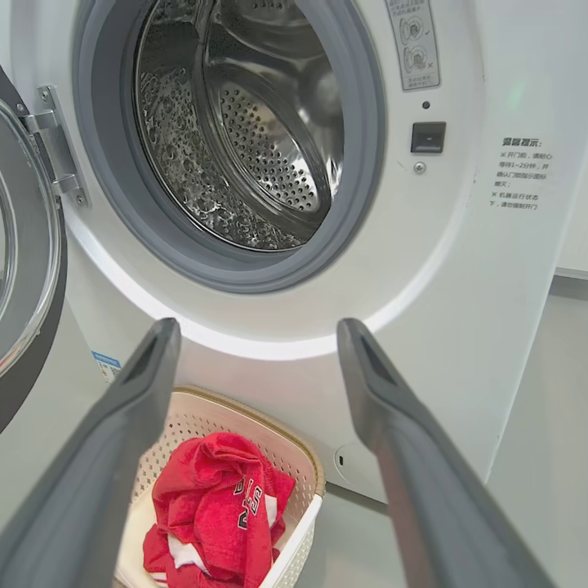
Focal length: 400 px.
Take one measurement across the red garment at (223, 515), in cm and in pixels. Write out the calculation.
Actual size ≈ 16.1 cm
Edges: (152, 500), (284, 528)
Size in pixels = √((284 − 152)² + (528 − 500)²) = 135 px
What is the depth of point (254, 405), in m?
0.484
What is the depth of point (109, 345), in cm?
55.8
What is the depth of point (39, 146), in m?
0.417
